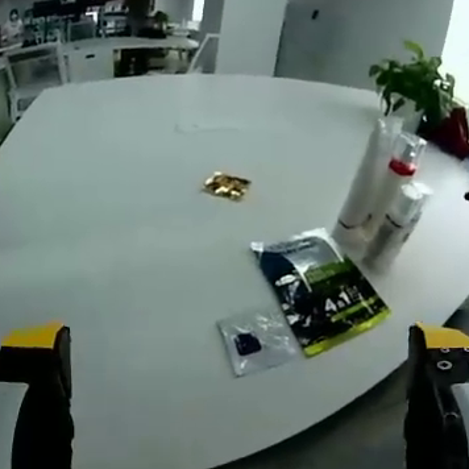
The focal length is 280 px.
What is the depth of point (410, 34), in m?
1.912
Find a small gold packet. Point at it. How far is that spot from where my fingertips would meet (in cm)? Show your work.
Where the fingertips would meet: pixel (233, 311), depth ≈ 12.4 cm
Small gold packet: pixel (223, 185), depth ≈ 45.2 cm
Ahead = object depth − fingertip depth = 45.2 − 12.4 = 32.8 cm
Right of the fingertips ≈ -2.3 cm
Down from the fingertips ≈ -8.1 cm
Distance = √(ahead² + right² + down²) = √(32.8² + (-2.3)² + (-8.1)²) = 33.9 cm
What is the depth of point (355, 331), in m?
0.263
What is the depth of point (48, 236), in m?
0.310
